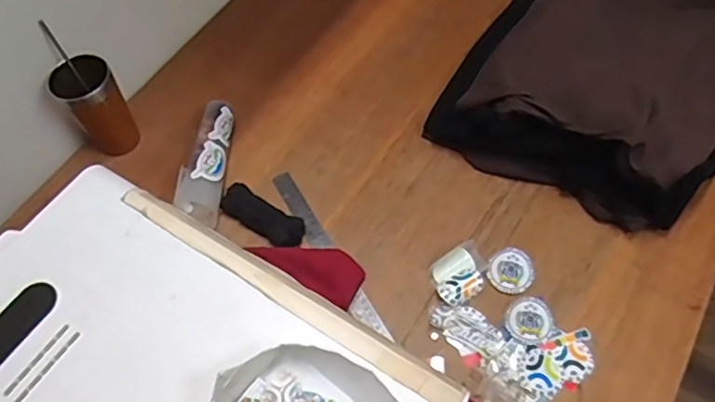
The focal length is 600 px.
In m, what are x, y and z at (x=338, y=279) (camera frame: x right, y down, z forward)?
(-0.025, 0.103, 0.783)

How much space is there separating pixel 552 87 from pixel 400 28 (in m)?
0.315

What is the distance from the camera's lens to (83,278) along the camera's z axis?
63.0 centimetres

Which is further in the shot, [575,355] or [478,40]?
[478,40]

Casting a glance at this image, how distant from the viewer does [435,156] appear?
898 millimetres

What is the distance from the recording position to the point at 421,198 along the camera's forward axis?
2.852ft

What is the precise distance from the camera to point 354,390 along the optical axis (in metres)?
0.561

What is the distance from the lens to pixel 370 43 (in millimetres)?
1027

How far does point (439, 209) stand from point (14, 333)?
54.1cm

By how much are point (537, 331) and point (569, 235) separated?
0.486 ft

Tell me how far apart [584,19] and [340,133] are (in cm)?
41.4

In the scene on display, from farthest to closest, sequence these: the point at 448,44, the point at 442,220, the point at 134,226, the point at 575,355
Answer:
the point at 448,44 > the point at 442,220 > the point at 575,355 > the point at 134,226

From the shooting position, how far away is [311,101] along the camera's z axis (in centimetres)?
95.8

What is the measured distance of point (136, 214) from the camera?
668 mm

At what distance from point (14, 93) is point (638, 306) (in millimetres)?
918

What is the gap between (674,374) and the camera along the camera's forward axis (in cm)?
72.9

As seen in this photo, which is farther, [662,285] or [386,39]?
[386,39]

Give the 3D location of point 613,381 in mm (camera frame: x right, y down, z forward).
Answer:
(309, 218, 723)

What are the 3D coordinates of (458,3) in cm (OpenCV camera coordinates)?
(17.9, -35.1, 106.3)

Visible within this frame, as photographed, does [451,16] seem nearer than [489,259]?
No

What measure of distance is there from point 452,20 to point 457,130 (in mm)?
270

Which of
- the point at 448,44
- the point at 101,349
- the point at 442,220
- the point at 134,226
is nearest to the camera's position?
the point at 101,349

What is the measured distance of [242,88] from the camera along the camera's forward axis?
1020 millimetres
